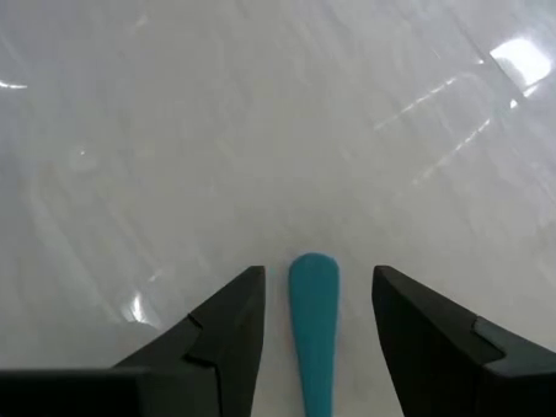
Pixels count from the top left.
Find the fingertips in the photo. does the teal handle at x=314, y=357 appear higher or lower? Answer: In the photo, the teal handle at x=314, y=357 appears lower than the fingertips.
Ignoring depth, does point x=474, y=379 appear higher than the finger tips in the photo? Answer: No.
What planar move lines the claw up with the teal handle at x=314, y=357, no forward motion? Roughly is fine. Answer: Approximately 3 millimetres to the left and 35 millimetres down.
